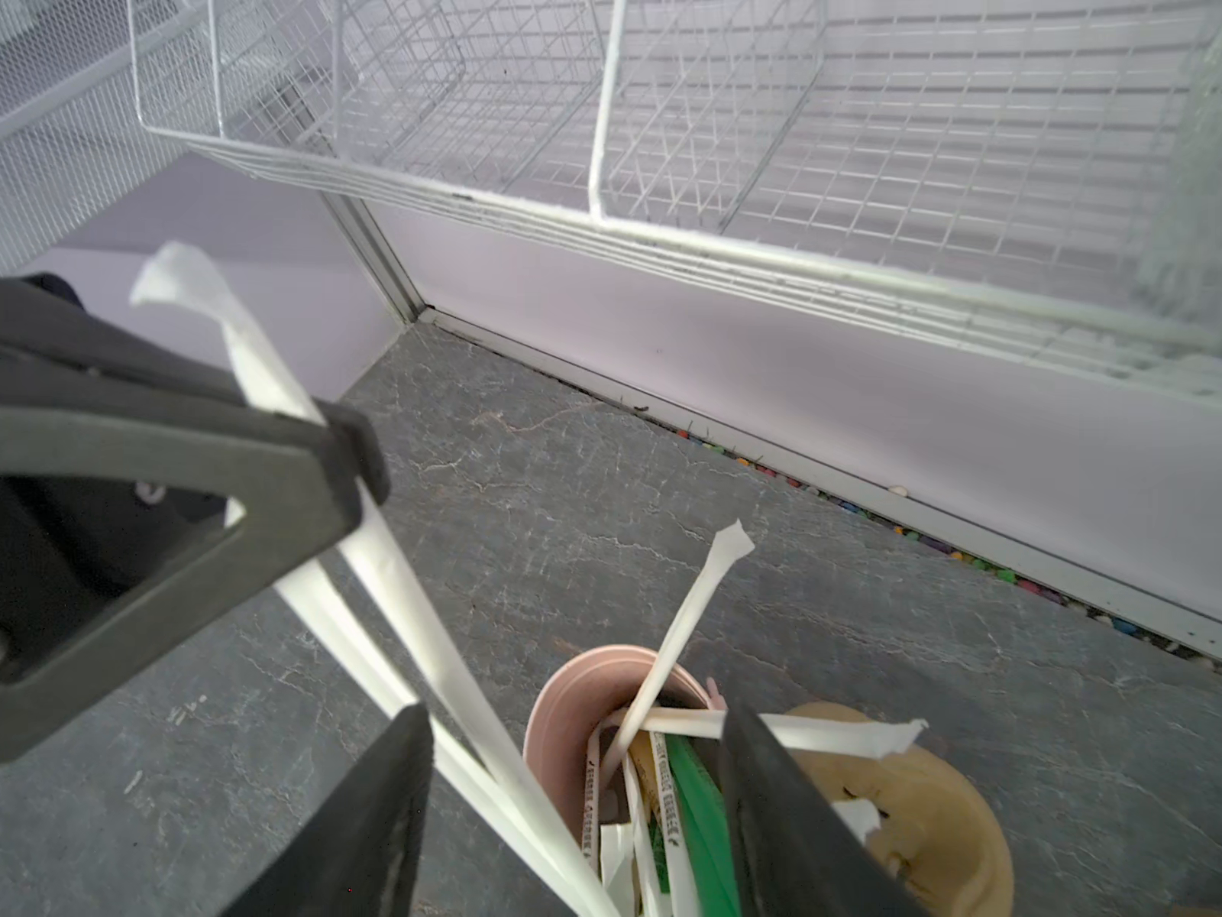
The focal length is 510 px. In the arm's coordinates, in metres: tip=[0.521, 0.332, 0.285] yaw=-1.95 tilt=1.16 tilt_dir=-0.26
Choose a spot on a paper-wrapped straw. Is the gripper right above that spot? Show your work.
Paper-wrapped straw: at (266, 374)
Going straight down, the gripper lands at: (659, 804)
Offset right in the image ~ -0.027 m
Offset up in the image ~ 0.033 m
Image right, in the arm's axes = (cos(yaw), sin(yaw)) = (cos(-1.95), sin(-1.95)) = (-0.370, -0.929)
Image up, in the arm's axes = (-sin(yaw), cos(yaw)) = (0.929, -0.370)
Move = offset right * image right + offset up * image up = -0.027 * (-0.370, -0.929) + 0.033 * (0.929, -0.370) = (0.041, 0.013) m
New position = tip + move = (0.521, 0.332) + (0.041, 0.013) = (0.562, 0.345) m
Length of the move = sqrt(0.041**2 + 0.013**2) = 0.043 m
Lined up (within 0.02 m)? 0.043 >= 0.02, so no
